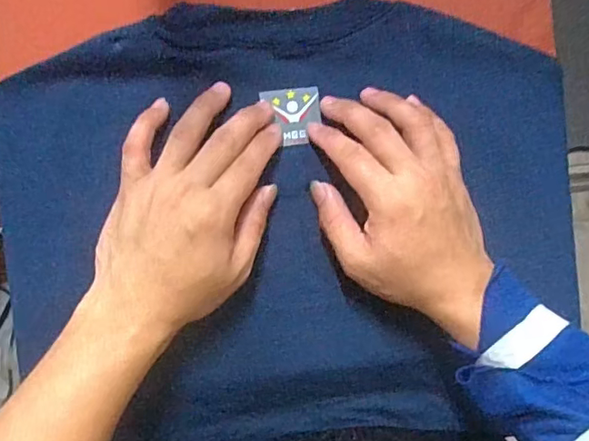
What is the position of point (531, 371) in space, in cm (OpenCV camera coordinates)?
(13.5, 8.6, 30.3)

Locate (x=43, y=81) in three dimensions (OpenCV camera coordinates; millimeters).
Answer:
(-158, -87, 333)

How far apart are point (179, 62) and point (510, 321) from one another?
0.270 m

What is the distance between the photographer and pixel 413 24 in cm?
37.7

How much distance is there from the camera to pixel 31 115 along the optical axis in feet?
1.099

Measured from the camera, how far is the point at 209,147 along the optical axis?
328 mm

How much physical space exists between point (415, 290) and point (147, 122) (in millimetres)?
203

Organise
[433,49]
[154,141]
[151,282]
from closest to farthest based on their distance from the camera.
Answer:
[151,282] < [154,141] < [433,49]

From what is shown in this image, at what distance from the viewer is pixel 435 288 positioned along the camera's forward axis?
328 mm

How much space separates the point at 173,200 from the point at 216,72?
0.341ft

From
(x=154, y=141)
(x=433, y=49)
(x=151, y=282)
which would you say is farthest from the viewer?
(x=433, y=49)

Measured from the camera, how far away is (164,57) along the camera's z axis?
353mm

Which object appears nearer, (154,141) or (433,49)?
(154,141)

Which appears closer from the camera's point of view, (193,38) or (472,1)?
(193,38)

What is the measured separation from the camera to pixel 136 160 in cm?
33.5

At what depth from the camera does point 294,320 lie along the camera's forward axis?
37.6 centimetres

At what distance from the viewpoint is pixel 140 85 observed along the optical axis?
1.161ft

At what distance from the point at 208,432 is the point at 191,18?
28.0 centimetres

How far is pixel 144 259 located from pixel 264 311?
0.327 feet

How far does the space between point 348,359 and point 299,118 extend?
0.175 meters

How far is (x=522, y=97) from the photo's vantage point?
38.9 centimetres

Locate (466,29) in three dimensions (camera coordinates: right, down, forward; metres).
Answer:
(0.123, -0.137, 0.380)

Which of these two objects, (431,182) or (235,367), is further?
(235,367)
